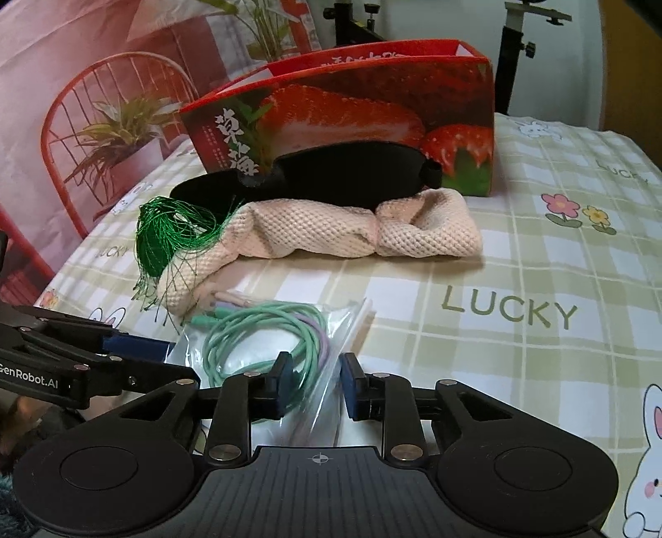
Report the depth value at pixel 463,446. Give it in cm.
5.3
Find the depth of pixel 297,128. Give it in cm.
25.6
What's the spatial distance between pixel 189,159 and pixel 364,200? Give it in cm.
46.7
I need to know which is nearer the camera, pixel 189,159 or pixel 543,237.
pixel 543,237
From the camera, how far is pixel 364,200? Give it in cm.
22.1
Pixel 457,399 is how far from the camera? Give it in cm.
7.6
